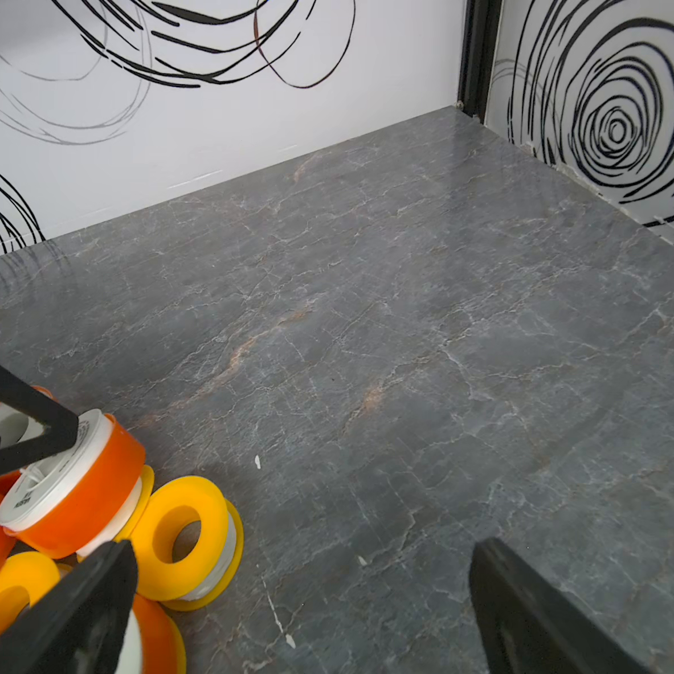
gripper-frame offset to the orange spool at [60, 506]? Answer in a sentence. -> It's 121 millimeters left, 66 millimeters down and 72 millimeters forward in the gripper's frame.
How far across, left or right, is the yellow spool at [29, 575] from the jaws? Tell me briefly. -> Best guess: 146 millimeters left.
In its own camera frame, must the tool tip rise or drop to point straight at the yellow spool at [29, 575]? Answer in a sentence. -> Camera frame says down.
